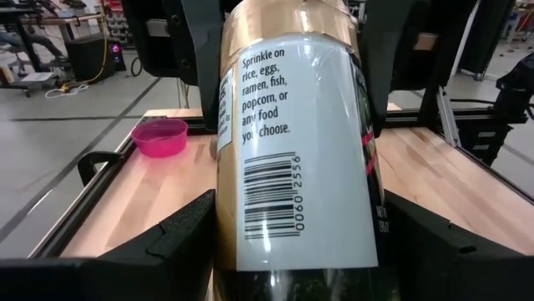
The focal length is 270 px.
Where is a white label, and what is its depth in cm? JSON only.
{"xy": [297, 150], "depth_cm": 7.6}
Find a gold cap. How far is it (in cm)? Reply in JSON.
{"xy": [284, 20], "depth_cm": 9.5}
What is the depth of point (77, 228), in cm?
39.4
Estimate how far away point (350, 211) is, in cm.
7.2
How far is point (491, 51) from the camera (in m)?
3.532
